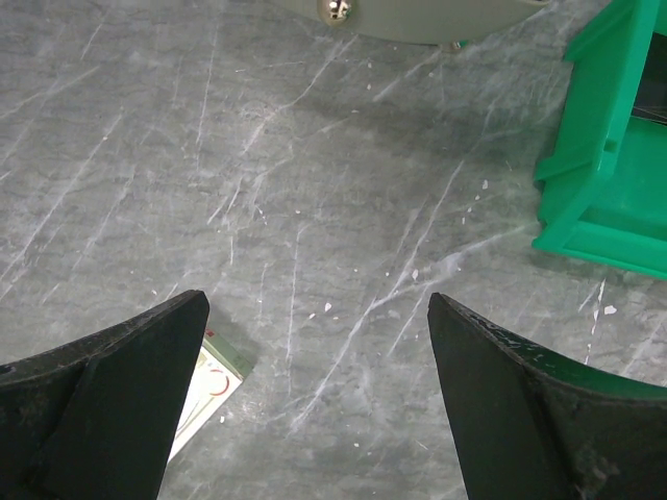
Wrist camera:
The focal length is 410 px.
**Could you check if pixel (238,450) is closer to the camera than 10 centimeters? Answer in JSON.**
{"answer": false}

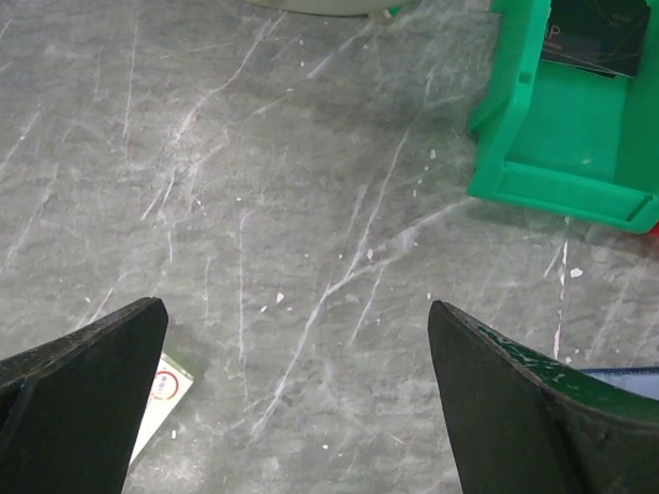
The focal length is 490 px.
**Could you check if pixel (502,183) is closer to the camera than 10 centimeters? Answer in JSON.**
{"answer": false}

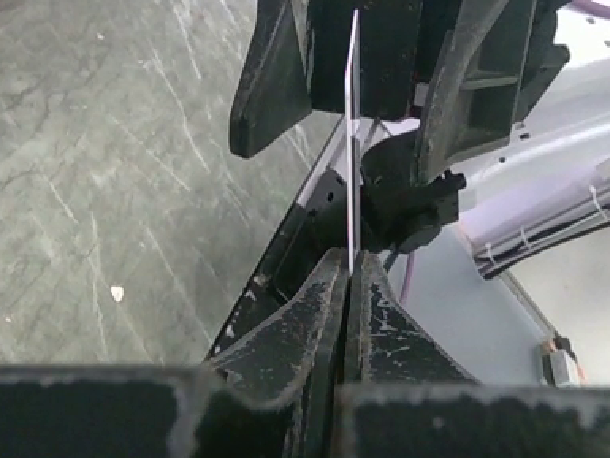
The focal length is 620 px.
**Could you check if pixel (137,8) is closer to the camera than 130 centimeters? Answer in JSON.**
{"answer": true}

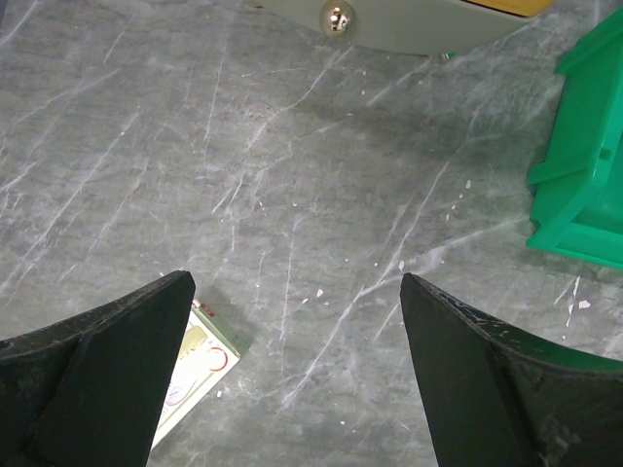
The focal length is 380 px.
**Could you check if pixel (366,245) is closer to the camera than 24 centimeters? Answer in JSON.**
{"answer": false}

